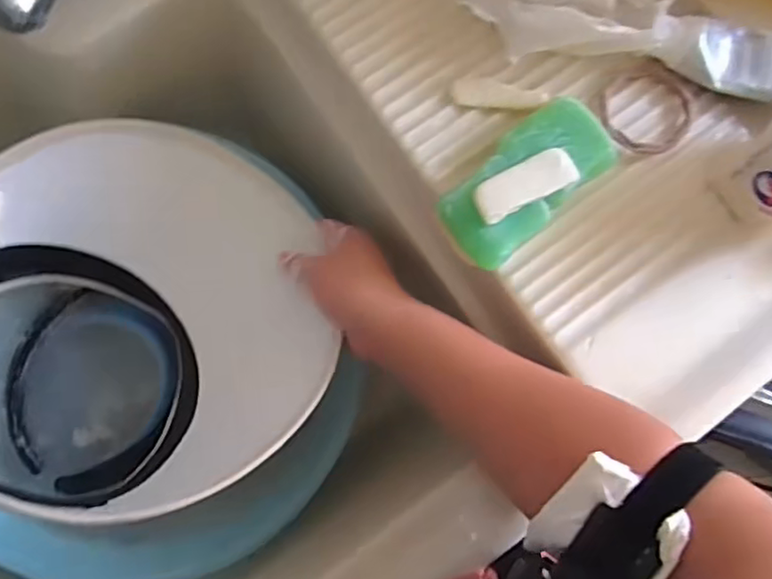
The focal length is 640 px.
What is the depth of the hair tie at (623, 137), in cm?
39.8
